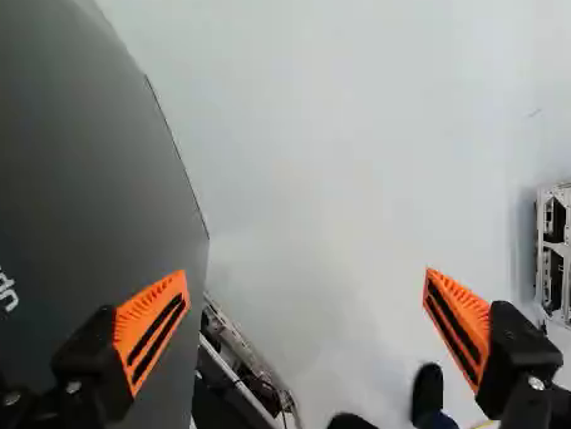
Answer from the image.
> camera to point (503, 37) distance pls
97.0 cm
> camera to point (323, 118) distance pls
89.5 cm
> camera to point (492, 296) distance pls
119.1 cm
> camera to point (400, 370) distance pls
115.0 cm
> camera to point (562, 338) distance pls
131.9 cm
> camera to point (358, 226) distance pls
99.1 cm
